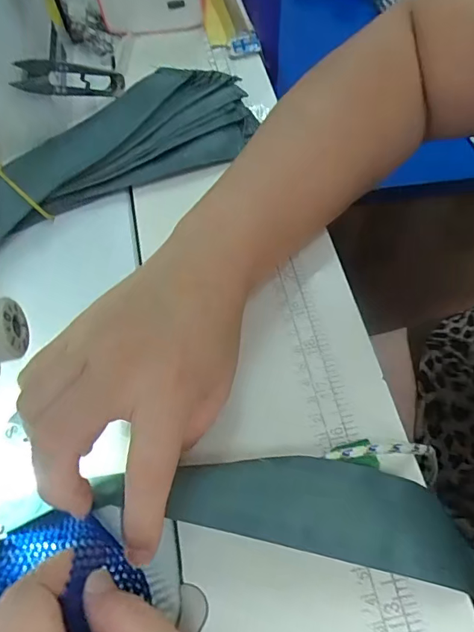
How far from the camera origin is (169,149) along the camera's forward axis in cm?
33.5

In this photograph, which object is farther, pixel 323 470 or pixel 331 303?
pixel 331 303

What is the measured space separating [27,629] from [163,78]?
0.366 meters

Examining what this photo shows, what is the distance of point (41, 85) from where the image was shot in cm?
32.1

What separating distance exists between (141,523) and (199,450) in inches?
2.07

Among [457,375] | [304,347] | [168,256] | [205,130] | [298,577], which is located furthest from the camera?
[457,375]

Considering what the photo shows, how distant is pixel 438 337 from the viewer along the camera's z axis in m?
0.427

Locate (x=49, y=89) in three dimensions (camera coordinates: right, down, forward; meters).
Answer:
(-0.131, -0.158, 0.325)

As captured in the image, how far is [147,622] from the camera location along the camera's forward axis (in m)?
0.160

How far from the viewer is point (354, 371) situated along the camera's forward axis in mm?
247

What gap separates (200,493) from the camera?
8.03 inches

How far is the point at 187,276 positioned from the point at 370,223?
42.2cm

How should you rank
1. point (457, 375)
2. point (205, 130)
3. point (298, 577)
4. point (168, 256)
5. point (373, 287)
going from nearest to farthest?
1. point (298, 577)
2. point (168, 256)
3. point (205, 130)
4. point (457, 375)
5. point (373, 287)

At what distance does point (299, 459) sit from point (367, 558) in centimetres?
4.7

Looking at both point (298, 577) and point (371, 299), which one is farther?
point (371, 299)

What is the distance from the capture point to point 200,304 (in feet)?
0.702

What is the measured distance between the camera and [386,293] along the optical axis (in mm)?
693

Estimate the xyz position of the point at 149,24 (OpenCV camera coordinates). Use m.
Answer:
(-0.082, -0.271, 0.434)

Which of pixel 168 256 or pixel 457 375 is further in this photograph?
pixel 457 375

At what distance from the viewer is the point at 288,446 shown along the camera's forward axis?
0.755 feet

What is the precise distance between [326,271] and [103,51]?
31.0 cm

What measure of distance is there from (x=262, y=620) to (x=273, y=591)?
12 mm

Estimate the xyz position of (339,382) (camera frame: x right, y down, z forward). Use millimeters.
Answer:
(54, 35, 245)
